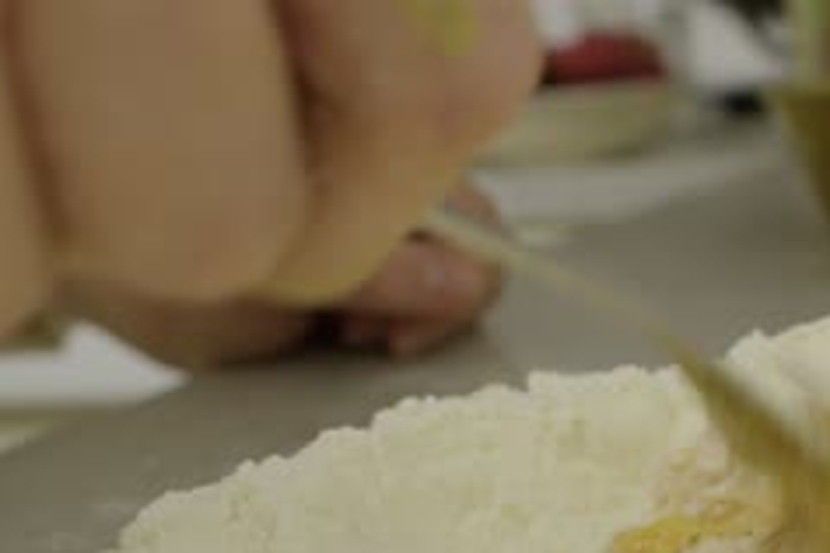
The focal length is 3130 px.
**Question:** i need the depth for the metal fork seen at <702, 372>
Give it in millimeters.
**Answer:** Approx. 615 millimeters.

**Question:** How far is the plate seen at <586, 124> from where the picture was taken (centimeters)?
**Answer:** Approx. 139.2 centimeters.

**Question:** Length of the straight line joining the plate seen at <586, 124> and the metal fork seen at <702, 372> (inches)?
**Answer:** Approx. 31.2 inches.

